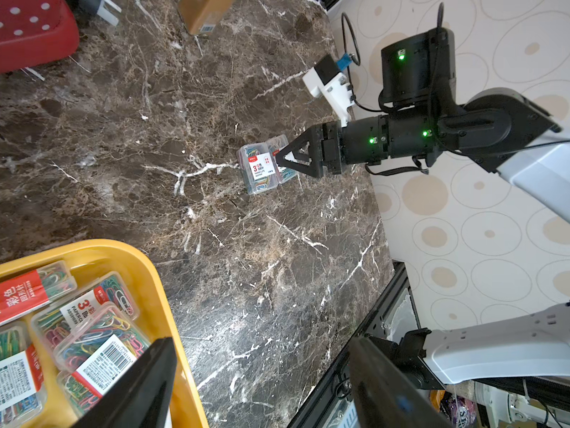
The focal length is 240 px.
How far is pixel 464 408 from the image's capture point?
2.581 feet

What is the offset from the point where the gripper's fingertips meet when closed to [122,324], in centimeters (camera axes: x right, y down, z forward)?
(-13.3, 4.1, 10.2)

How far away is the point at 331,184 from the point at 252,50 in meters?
0.29

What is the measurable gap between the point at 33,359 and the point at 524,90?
2.686 feet

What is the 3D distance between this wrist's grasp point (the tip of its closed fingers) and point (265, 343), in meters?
0.30

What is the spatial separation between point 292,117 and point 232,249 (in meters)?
0.28

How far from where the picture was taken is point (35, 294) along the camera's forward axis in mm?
154

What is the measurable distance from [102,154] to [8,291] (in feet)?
0.47

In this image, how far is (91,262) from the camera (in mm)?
215

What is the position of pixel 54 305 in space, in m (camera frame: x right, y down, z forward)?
(-0.193, 0.072, 0.181)

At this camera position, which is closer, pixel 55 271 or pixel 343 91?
pixel 55 271

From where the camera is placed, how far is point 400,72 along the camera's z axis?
0.932 ft

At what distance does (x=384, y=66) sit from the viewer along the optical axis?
0.969ft

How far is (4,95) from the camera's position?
0.19 m

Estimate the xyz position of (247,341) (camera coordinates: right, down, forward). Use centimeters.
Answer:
(-5.6, 17.2, 34.2)

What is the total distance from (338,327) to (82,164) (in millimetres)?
495

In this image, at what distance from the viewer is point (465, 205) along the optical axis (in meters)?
0.63

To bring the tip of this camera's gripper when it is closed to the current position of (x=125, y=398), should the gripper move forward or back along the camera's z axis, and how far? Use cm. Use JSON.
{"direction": "back", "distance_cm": 3.4}

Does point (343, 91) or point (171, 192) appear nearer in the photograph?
point (171, 192)

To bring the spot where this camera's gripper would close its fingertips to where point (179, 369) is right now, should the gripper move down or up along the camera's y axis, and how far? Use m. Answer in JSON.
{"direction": "down", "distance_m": 0.087}

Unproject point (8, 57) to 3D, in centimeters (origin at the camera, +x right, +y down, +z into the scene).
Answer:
(-23.2, -12.3, 17.7)

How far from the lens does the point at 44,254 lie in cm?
15.3

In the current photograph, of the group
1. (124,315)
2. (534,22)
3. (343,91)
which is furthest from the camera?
(534,22)

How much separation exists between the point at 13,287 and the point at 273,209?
12.38 inches

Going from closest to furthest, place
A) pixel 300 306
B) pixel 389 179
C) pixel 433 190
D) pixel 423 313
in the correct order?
1. pixel 300 306
2. pixel 433 190
3. pixel 389 179
4. pixel 423 313

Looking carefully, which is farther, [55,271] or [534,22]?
[534,22]

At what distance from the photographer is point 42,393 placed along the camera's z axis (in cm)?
17.2
